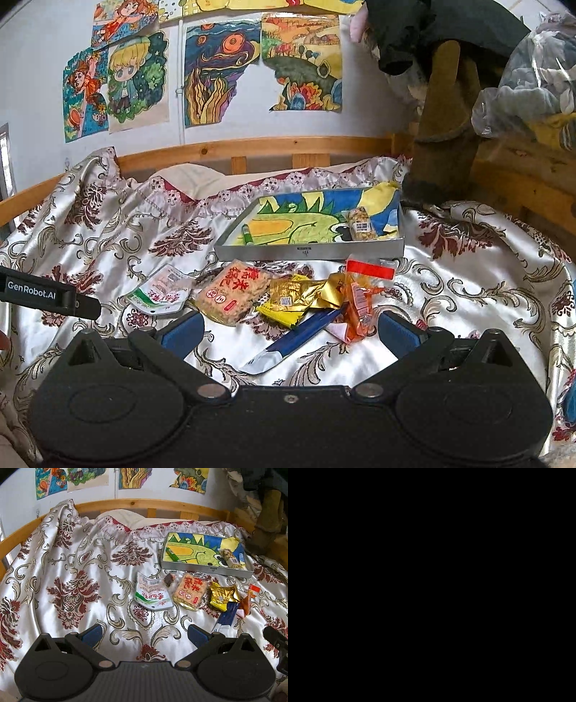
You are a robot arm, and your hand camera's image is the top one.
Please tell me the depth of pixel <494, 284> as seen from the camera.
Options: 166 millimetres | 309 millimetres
309 millimetres

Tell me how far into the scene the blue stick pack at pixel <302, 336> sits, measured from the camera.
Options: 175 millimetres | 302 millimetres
302 millimetres

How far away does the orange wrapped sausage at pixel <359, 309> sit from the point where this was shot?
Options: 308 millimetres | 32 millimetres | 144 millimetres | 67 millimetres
308 millimetres

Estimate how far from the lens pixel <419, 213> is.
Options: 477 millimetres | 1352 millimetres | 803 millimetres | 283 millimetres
477 millimetres

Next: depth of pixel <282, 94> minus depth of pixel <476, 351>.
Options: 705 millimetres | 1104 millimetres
705 millimetres

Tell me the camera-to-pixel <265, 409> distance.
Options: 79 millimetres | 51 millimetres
51 millimetres

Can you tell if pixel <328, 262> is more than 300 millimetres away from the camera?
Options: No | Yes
Yes

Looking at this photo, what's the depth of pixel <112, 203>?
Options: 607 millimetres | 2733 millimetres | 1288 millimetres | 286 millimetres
607 millimetres

